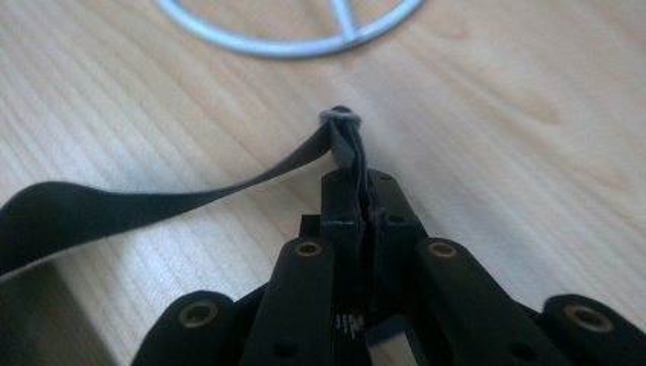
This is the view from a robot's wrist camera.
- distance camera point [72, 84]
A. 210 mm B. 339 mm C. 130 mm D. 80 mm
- C. 130 mm
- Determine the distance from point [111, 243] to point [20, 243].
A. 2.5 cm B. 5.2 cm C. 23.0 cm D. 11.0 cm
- A. 2.5 cm
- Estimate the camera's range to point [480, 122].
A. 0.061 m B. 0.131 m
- B. 0.131 m
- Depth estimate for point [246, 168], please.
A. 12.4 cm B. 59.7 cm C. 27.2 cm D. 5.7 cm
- A. 12.4 cm
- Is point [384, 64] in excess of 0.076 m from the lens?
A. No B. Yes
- B. Yes
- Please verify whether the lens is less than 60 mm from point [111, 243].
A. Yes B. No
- B. No
